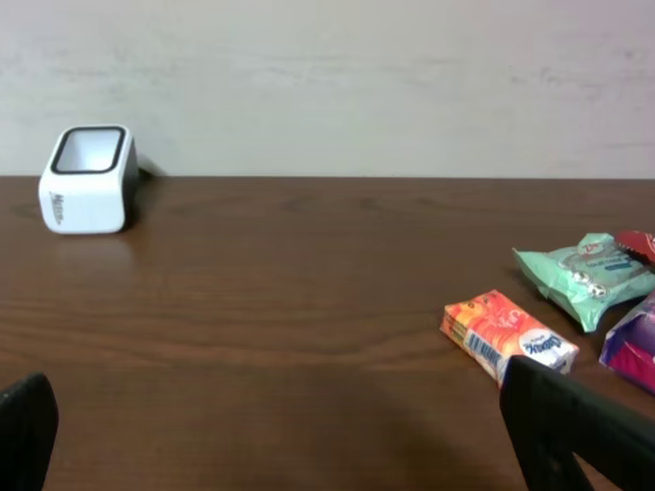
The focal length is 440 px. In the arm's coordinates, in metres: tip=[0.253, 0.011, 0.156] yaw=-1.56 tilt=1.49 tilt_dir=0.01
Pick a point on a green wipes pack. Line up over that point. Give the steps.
Green wipes pack: at (588, 274)
Spot straight below the gripper: below the picture
Gap right in the picture: about 0.257 m
Gap up in the picture: about 0.233 m
Picture right, in the arm's axes = (cos(yaw), sin(yaw)) = (cos(-1.56), sin(-1.56)) = (0.011, -1.000)
Picture up, in the arm's axes = (-sin(yaw), cos(yaw)) = (1.000, 0.011)
Move = gap right * picture right + gap up * picture up = 0.257 * (0.011, -1.000) + 0.233 * (1.000, 0.011) = (0.236, -0.254) m
New position = tip + move = (0.253, 0.011) + (0.236, -0.254) = (0.489, -0.243) m
Length of the move = sqrt(0.236^2 + (-0.254)^2) = 0.347 m
Lined up before moving (within 0.02 m)? 0.347 >= 0.02, so no
